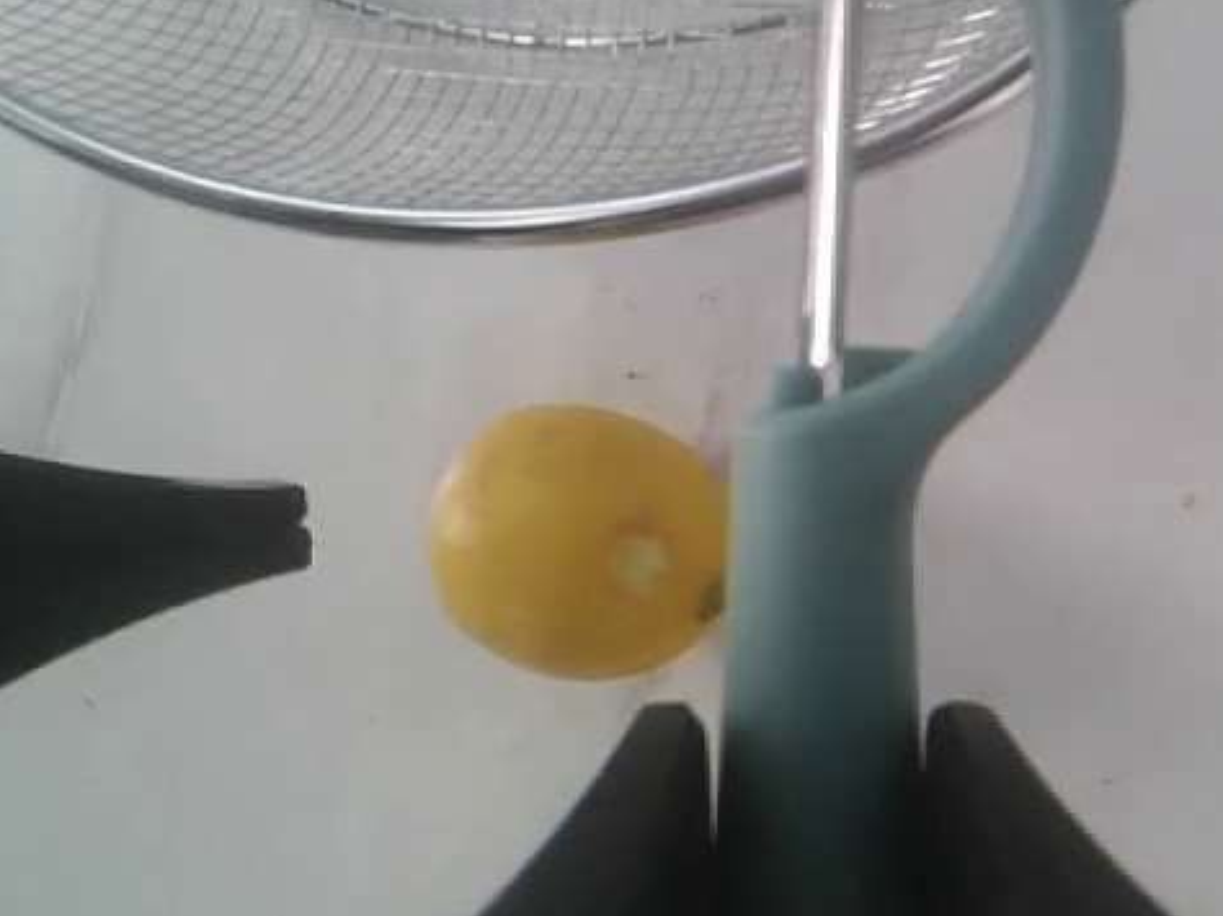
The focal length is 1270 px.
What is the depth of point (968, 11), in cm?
25.6
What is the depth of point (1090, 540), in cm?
26.6
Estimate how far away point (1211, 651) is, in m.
0.260
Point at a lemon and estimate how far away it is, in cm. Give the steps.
Pixel: (579, 543)
Endpoints: (564, 676), (590, 406)
Span in pixels = sqrt((590 - 564)^2 + (676 - 406)^2) = 271 px
True span ≈ 5.6 cm
Depth = focal length * true span / span in pixels = 1270 * 5.6 / 271 = 26.2 cm
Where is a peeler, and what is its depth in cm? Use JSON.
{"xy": [824, 592], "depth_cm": 10.8}
